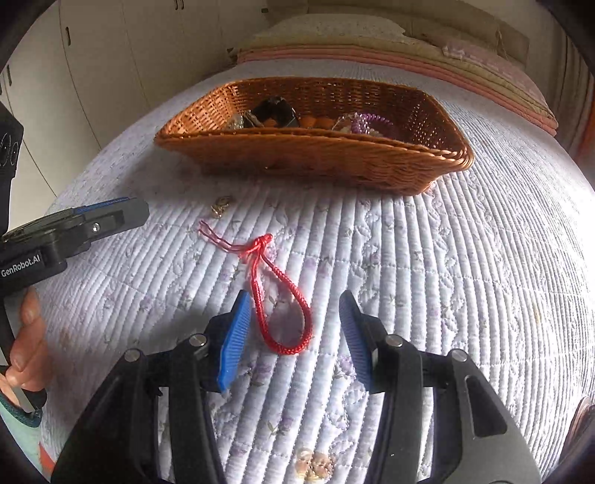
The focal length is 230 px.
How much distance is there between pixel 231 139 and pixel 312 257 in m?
0.105

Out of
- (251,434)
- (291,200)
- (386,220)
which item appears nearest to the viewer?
(251,434)

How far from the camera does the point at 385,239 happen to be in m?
0.164

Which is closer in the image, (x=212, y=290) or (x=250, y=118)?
(x=212, y=290)

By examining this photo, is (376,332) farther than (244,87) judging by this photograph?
No

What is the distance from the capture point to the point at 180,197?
20.9cm

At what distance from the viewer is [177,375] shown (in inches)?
2.24

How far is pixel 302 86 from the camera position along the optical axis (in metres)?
0.258

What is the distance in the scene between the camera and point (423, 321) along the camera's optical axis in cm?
12.4

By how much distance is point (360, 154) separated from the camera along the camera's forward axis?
0.466 ft

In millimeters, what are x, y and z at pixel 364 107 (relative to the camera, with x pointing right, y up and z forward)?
(89, 176, 255)

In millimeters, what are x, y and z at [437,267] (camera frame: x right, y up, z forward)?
(103, -19, 145)

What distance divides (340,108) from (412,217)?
18.3 centimetres

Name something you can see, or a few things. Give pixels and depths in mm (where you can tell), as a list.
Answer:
- wicker basket (316, 153): 156 mm
- red braided cord bracelet (283, 298)

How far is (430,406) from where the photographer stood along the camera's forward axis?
0.091 metres

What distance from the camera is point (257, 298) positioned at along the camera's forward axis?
0.139 metres

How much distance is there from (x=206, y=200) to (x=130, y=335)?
0.137 metres

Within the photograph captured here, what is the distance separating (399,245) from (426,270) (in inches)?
1.11
